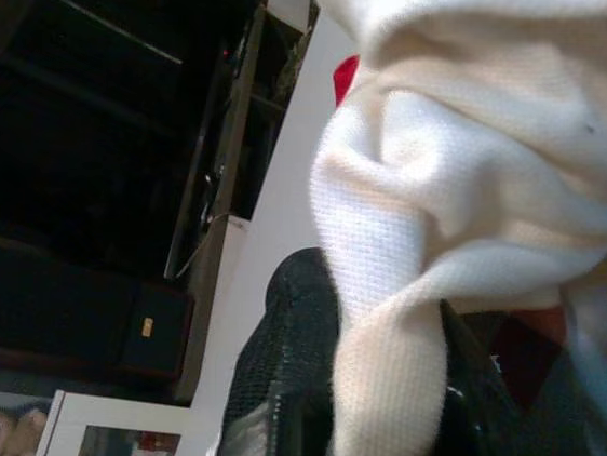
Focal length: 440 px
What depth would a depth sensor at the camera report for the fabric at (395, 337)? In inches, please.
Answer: 2.2
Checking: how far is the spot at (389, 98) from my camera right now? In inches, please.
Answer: 2.8
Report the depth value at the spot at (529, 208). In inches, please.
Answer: 2.6
